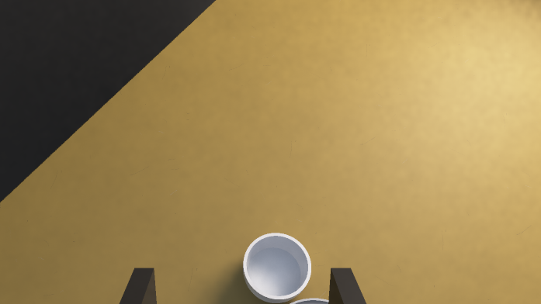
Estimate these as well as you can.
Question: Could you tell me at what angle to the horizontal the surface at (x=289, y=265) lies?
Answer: 0°

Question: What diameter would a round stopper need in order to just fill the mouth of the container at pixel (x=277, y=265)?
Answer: 5cm

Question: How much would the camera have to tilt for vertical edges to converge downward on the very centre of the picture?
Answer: 32°

